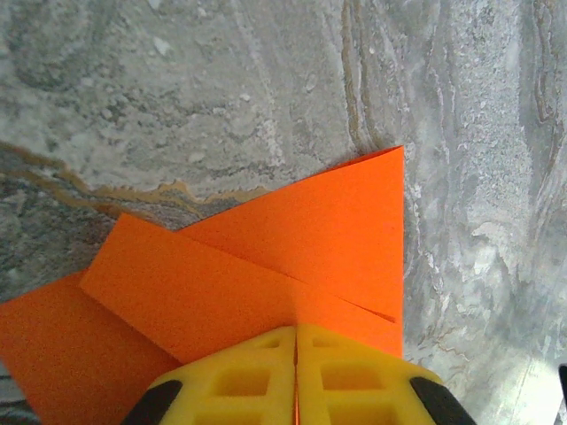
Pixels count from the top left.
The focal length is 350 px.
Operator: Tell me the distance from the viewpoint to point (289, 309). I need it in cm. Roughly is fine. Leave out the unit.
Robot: 9
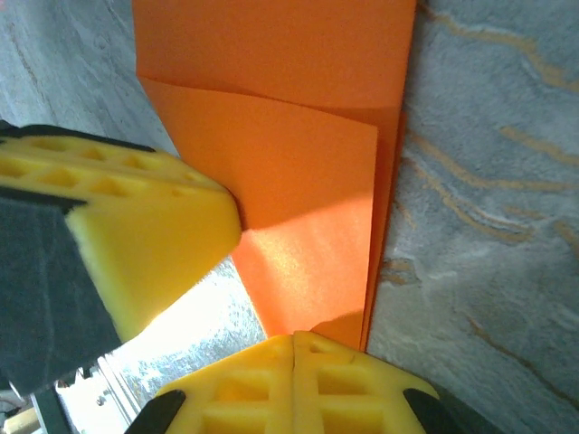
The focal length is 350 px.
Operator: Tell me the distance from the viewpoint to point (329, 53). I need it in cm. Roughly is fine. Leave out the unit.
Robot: 7
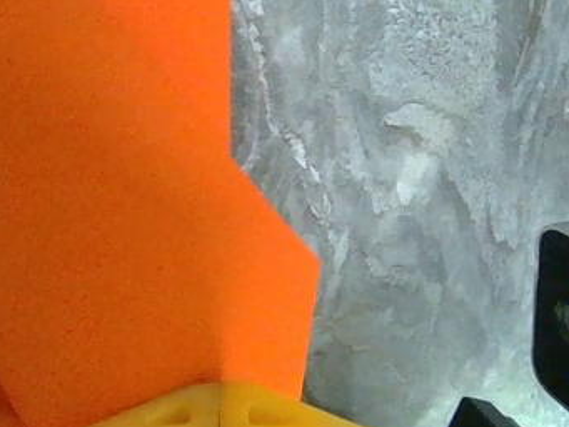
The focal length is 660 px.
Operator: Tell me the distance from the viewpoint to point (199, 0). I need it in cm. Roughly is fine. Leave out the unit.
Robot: 10
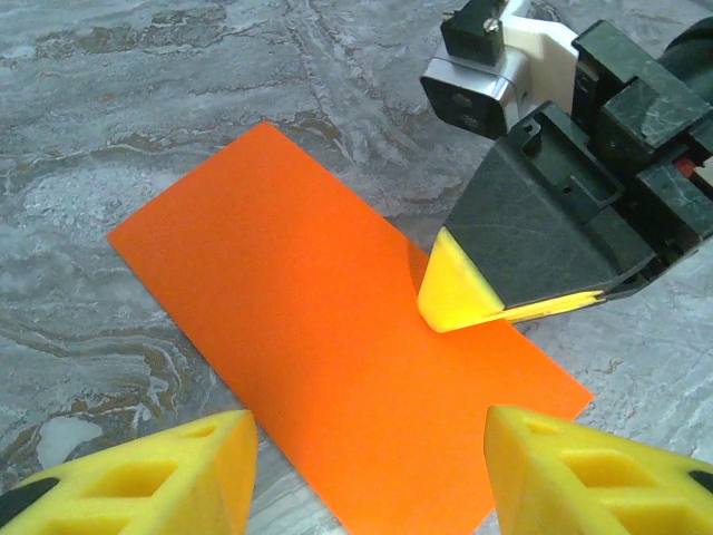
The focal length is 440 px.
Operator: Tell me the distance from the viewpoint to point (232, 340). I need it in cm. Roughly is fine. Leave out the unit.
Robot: 19
